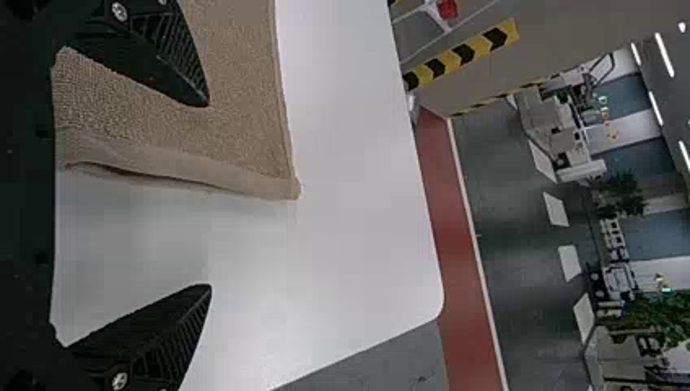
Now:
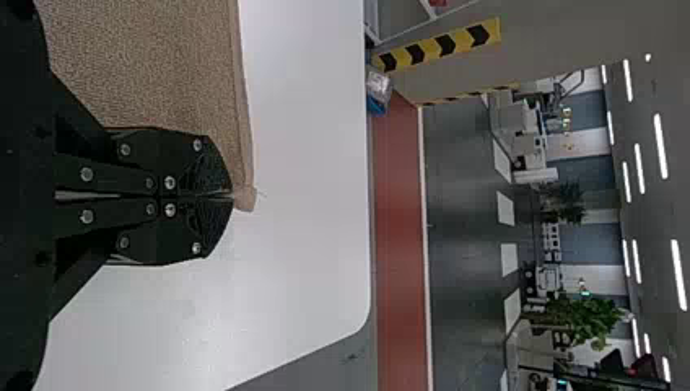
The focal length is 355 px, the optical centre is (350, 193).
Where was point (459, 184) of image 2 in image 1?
[502, 191]
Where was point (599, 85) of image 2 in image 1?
[634, 67]
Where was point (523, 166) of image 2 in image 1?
[566, 164]
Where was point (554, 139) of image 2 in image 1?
[594, 130]
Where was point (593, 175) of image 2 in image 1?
[646, 160]
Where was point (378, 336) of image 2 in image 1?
[445, 356]
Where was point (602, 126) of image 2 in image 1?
[646, 108]
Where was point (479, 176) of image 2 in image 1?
[521, 180]
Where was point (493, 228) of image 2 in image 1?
[547, 232]
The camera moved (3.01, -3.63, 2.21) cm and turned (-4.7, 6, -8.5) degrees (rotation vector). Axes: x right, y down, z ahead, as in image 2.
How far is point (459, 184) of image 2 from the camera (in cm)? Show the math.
In image 1: (502, 191)
Lens distortion: small
Without the rotation = (502, 191) rotated by (4.7, -6, 8.5) degrees = (461, 182)
Shift in x = 461 - 459 = 2 px, too small to triangulate
Depth ≈ 412.1 cm
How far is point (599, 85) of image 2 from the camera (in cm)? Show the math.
In image 1: (634, 67)
Lens distortion: small
Without the rotation = (634, 67) rotated by (4.7, -6, 8.5) degrees = (600, 84)
Shift in x = 600 - 599 = 1 px, too small to triangulate
Depth ≈ 1146.5 cm
